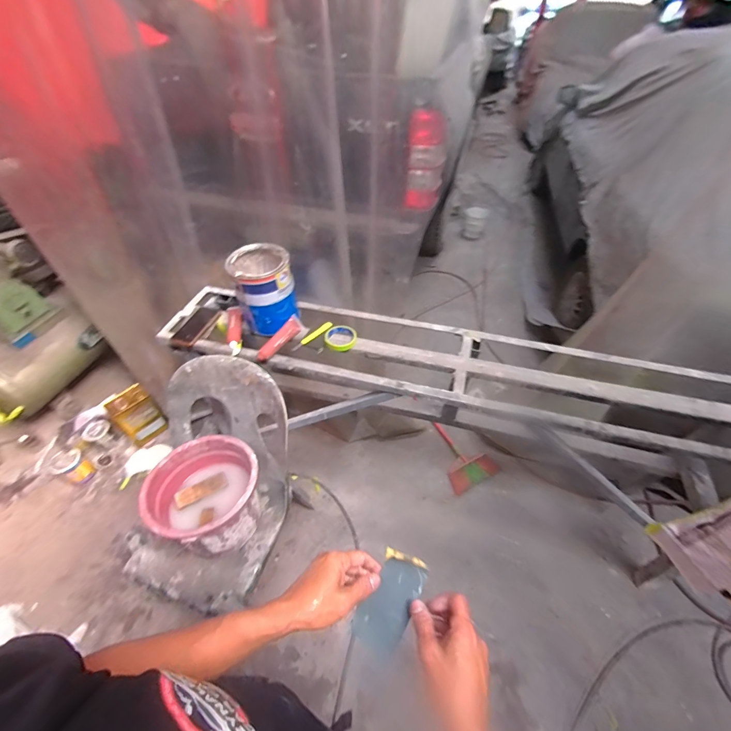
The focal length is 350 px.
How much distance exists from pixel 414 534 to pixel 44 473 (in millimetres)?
1800

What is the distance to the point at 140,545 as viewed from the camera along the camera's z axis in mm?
1012

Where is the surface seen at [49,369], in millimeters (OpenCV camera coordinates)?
(-1559, 19, 1732)

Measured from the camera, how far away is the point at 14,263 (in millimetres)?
1632

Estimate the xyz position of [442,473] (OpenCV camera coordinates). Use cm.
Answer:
(35.9, 50.0, 162.9)

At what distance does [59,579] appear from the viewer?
1.40 metres

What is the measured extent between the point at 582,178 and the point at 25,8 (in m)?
2.67

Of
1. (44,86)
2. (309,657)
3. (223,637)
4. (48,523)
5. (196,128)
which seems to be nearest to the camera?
(223,637)

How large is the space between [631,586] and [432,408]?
0.98 metres

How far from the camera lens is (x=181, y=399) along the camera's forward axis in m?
1.07

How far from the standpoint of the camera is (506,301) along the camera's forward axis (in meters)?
2.63

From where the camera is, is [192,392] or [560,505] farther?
[560,505]

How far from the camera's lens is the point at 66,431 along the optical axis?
190.9cm

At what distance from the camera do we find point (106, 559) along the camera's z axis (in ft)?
4.74

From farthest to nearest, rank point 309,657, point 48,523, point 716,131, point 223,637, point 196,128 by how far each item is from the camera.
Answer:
point 48,523 → point 716,131 → point 309,657 → point 196,128 → point 223,637

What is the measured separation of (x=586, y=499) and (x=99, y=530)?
2130 millimetres

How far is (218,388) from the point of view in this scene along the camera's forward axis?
1.03 metres

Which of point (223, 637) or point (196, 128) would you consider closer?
point (223, 637)

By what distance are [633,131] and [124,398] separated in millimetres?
2985

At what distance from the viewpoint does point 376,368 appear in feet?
5.12

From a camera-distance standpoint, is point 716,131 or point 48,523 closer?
point 716,131

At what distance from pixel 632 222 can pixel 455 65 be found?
148.0 centimetres

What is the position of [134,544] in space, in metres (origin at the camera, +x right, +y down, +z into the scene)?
(-0.674, 0.523, 1.026)
